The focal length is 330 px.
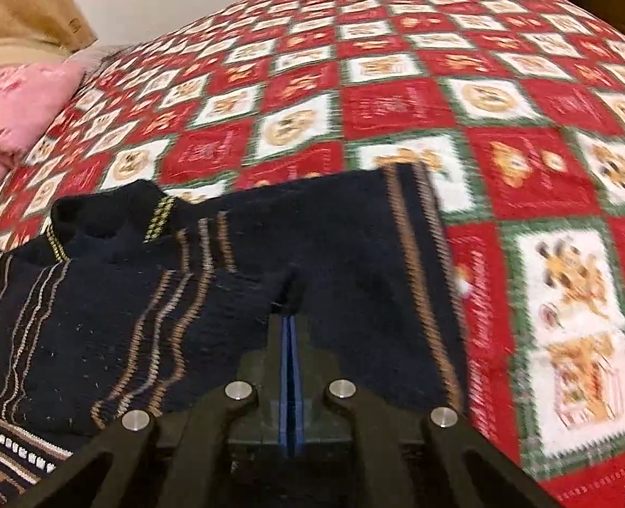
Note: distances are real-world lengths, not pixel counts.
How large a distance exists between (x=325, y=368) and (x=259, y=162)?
0.734 ft

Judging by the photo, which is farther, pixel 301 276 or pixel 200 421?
pixel 301 276

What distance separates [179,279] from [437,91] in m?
0.274

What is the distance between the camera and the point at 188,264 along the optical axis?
20.8 cm

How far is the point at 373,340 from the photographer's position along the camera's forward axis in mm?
141

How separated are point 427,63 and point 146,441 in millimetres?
392

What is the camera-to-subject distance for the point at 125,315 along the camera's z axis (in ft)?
0.618

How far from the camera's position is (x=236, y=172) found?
0.278 metres

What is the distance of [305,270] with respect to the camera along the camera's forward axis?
0.171 meters

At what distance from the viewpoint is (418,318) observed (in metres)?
0.140

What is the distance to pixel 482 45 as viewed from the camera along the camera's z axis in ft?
1.074

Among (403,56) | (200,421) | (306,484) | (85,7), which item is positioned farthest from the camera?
(85,7)

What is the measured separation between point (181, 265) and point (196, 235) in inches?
0.90

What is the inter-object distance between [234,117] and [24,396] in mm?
351

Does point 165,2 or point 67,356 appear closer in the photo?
point 67,356

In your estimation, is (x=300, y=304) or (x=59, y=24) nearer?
(x=300, y=304)

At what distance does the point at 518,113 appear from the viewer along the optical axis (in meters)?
0.227

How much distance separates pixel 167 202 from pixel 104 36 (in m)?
1.785

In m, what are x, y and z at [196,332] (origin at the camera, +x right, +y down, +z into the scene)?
(-0.062, 0.043, 0.168)

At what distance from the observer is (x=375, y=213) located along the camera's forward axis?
6.76 inches

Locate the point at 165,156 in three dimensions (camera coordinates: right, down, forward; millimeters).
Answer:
(-161, -107, 325)

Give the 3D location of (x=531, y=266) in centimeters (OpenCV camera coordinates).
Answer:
(12.8, 0.9, 16.2)

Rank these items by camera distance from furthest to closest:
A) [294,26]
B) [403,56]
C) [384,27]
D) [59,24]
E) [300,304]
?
[59,24], [294,26], [384,27], [403,56], [300,304]
